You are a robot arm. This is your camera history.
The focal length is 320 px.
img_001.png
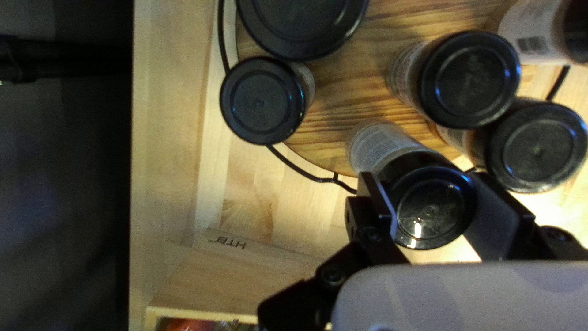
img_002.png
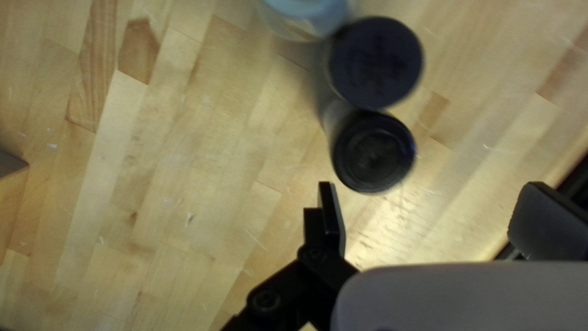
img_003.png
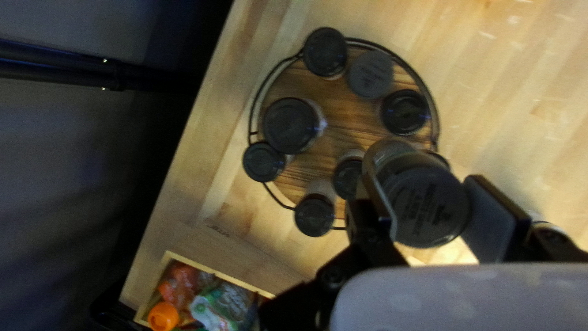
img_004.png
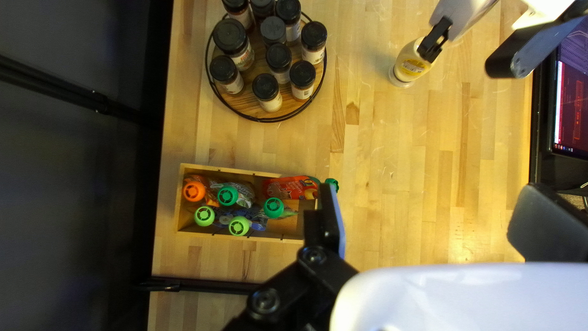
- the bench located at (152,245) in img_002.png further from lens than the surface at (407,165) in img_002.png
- yes
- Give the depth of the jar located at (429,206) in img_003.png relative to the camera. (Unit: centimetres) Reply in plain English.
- The depth is 15.1 cm.
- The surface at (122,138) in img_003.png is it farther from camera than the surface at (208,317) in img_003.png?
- yes
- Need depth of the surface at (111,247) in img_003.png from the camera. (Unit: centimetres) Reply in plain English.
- I'd estimate 75.2 cm.
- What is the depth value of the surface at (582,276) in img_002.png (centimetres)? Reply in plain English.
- 7.7 cm from the camera.
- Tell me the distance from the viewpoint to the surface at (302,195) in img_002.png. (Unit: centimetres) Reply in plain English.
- Its depth is about 29.6 cm.
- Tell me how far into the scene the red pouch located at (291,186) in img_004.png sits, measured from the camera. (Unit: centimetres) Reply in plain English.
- The red pouch located at (291,186) in img_004.png sits about 58.6 cm away.
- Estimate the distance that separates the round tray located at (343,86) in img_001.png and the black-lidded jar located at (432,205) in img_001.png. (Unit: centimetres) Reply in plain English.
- Looks like 14.1 cm.
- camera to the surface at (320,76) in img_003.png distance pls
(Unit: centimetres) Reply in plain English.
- The surface at (320,76) in img_003.png sits about 31.4 cm away.
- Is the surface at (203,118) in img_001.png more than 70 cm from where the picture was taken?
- no
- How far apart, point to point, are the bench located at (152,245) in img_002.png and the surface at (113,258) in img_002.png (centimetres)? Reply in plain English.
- Around 4.6 cm, point to point.
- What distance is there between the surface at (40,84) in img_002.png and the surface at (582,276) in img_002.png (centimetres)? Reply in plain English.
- Around 34.9 cm, point to point.
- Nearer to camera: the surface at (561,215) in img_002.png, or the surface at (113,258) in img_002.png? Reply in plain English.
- I'd say the surface at (561,215) in img_002.png.
